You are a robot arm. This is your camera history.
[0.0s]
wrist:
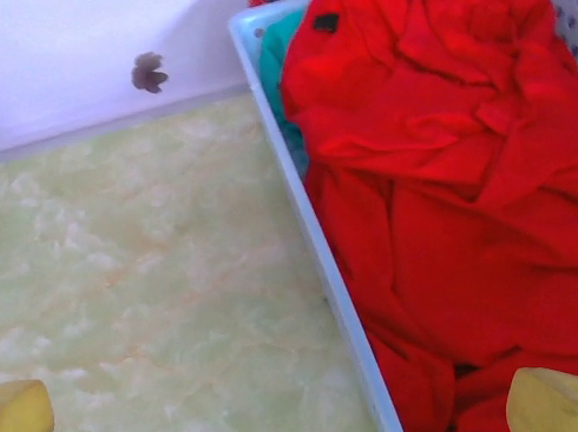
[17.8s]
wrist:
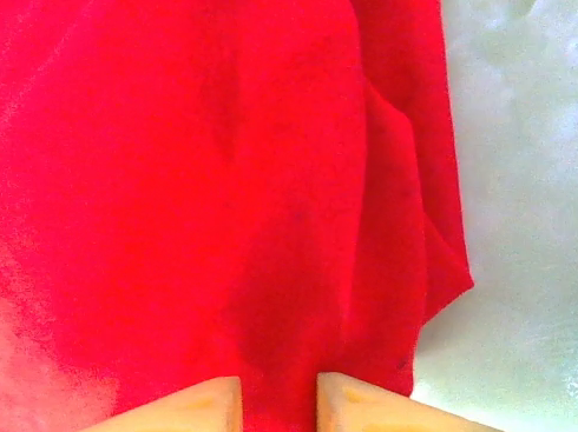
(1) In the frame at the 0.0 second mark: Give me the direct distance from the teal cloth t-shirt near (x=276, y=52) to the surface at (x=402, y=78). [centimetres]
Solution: 9.4 centimetres
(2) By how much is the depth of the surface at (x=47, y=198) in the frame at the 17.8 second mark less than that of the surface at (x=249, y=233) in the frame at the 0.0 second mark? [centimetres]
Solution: 21.9 centimetres
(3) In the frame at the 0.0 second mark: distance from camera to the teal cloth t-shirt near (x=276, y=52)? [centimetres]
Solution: 33.2 centimetres
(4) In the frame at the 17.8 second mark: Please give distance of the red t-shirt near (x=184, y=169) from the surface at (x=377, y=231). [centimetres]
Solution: 4.7 centimetres
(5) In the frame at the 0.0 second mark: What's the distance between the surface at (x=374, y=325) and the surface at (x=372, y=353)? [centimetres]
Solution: 1.7 centimetres
